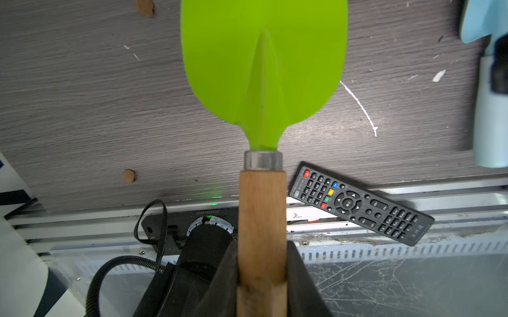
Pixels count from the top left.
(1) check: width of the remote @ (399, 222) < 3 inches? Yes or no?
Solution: yes
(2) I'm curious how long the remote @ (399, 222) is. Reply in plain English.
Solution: around 6.9 inches
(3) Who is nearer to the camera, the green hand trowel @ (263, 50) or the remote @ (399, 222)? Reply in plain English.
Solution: The green hand trowel, by the look of it.
